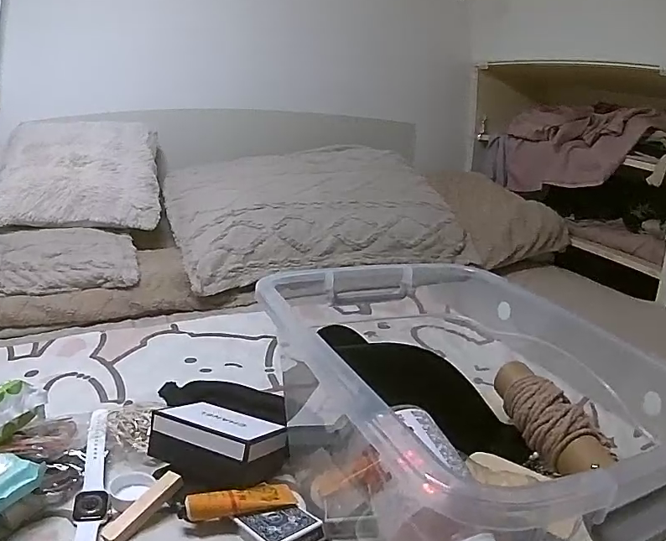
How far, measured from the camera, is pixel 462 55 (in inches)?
63.89

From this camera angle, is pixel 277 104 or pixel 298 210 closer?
pixel 298 210

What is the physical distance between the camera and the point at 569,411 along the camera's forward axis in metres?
0.37

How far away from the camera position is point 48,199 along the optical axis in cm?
97.5

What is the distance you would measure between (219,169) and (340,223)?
35.0cm

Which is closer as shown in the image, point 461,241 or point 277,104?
point 461,241

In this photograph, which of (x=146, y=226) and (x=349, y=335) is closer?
(x=349, y=335)

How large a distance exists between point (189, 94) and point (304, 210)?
493 millimetres

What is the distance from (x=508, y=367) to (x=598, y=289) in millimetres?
922

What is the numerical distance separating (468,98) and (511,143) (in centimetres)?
23.9

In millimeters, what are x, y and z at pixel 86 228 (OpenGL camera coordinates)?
(-510, 110, -1006)

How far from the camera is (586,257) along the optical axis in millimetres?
1400

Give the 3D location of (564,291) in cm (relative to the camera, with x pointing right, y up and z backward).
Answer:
(55.5, -2.6, -116.4)

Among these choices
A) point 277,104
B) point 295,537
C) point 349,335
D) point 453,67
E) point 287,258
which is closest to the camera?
point 295,537

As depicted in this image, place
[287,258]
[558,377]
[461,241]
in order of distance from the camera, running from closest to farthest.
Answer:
[558,377], [287,258], [461,241]

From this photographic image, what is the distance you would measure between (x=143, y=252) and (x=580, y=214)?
1.21 m

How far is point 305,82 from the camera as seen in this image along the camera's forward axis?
1.42 metres

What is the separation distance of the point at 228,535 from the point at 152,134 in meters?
1.05

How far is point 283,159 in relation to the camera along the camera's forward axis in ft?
4.28

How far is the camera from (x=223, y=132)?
1360 mm

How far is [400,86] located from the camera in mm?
1559

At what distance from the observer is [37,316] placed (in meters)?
0.84

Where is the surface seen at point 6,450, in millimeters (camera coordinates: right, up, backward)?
(-347, -172, -442)
